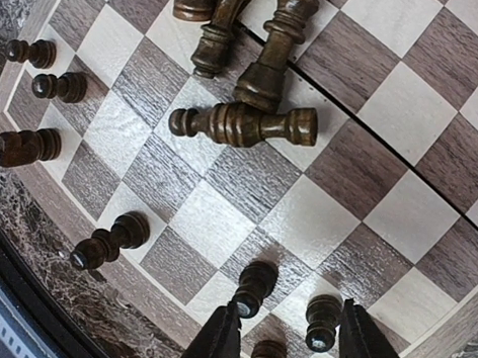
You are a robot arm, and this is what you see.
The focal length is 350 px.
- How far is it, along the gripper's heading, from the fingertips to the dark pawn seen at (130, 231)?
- 4.7 cm
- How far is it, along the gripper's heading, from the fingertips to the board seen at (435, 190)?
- 4.7 cm
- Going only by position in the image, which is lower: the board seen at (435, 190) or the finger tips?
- the finger tips
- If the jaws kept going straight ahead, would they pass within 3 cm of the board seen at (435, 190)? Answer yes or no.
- no
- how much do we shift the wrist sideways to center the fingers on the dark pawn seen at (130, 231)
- left 7.0 cm
